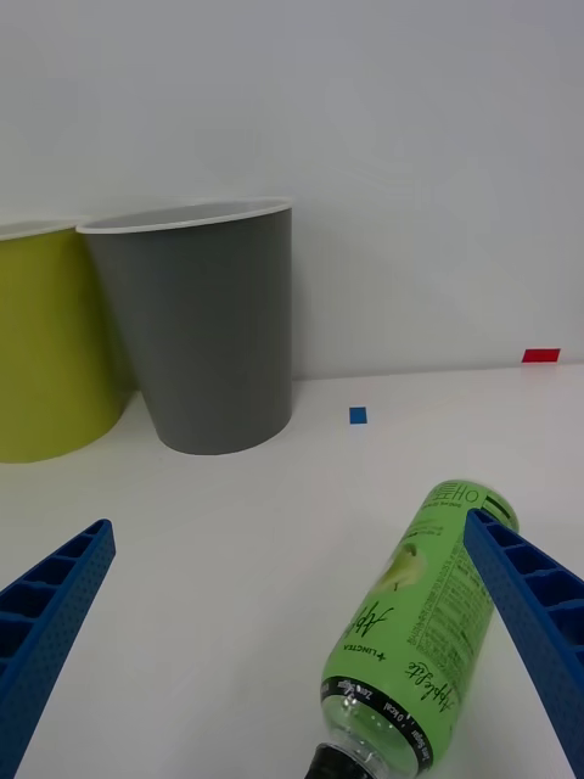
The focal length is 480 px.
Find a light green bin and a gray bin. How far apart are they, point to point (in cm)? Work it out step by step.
Light green bin: pixel (50, 352), depth ≈ 47.5 cm
Gray bin: pixel (206, 342), depth ≈ 43.2 cm
Difference in the image plane ≈ 16.3 cm
Depth difference = 47.5 - 43.2 = 4.3 cm
Distance = sqrt(difference in the image plane^2 + depth difference^2) = sqrt(16.3^2 + 4.3^2) = 16.9 cm
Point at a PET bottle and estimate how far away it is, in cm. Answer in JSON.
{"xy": [420, 634], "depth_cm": 22.4}
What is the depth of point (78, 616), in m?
0.11
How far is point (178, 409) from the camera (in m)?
0.47
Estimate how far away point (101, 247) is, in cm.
40.2
